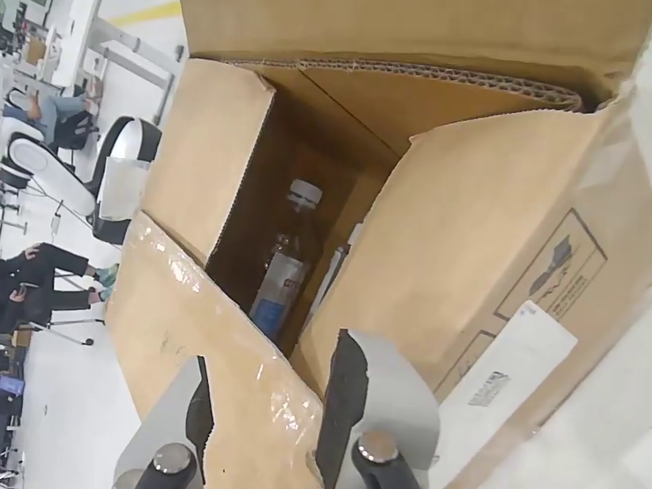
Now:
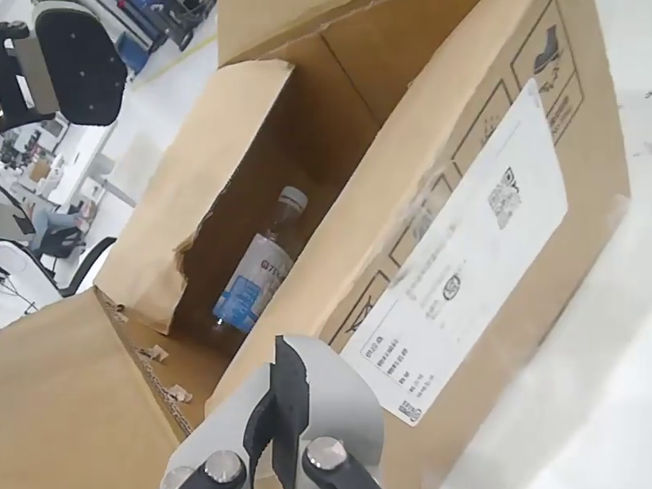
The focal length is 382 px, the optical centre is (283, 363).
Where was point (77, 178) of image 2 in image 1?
[77, 51]
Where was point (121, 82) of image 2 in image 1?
out of view
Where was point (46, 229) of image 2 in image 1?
[56, 118]
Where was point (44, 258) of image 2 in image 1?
[61, 152]
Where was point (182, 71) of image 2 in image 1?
out of view
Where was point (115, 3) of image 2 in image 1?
out of view
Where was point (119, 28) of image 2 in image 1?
out of view
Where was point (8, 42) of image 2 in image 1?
out of view
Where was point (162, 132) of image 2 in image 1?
out of view
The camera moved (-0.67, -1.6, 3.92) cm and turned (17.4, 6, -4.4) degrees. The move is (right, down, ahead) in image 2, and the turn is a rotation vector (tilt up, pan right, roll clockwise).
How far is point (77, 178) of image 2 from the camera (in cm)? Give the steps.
In image 1: (77, 51)
Lens distortion: too large to triangulate
Depth by eye ~ 174.6 cm
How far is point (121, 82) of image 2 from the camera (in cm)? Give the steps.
In image 1: out of view, so can't triangulate
Depth by eye ~ 20.3 cm
